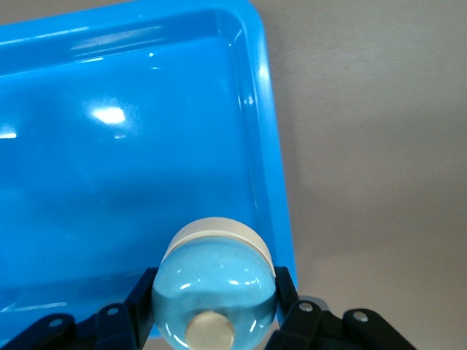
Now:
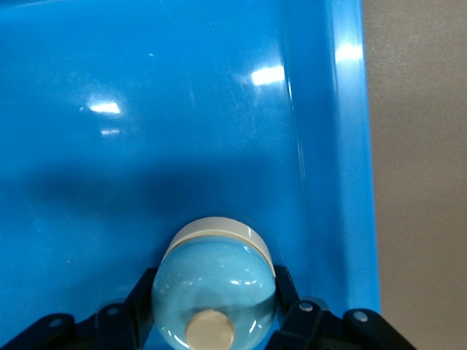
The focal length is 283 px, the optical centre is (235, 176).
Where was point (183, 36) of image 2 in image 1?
[176, 75]
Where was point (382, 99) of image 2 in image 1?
[296, 109]
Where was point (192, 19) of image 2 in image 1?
[181, 65]
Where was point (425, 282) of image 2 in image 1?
[331, 224]
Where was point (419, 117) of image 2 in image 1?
[319, 120]
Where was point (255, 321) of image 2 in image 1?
moved
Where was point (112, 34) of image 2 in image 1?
[134, 75]
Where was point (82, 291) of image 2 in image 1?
[115, 231]
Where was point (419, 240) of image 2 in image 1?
[325, 197]
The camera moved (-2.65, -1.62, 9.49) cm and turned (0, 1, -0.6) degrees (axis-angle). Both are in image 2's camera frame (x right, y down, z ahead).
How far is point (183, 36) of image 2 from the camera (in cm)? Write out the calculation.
Same point in image 1: (176, 75)
Lens distortion: small
With the camera's turn undone = (176, 75) rotated by (0, -1, 0.6) degrees = (172, 74)
Disparity in y = 74 - 36 = 38 px
Pixels from centre = 74 - 176 = -102 px
Depth = (focal length · move down - pixels from centre · move ahead) / disparity = (283 · (-1.62) - (-102) · 9.49) / 38 = (-458.46 - (-967.98)) / 38 = 509.52 / 38 = 13.4 cm
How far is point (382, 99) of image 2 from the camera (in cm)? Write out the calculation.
Same point in image 1: (296, 109)
Lens distortion: small
With the camera's turn undone = (296, 109) rotated by (0, -1, 0.6) degrees = (292, 110)
Disparity in x = 292 - 382 = -90 px
Pixels from centre = 292 - 235 = 57 px
Depth = (focal length · move right - pixels from centre · move ahead) / disparity = (283 · (-2.65) - 57 · 9.49) / (-90) = (-749.95 - 540.93) / (-90) = -1290.88 / (-90) = 14.3 cm
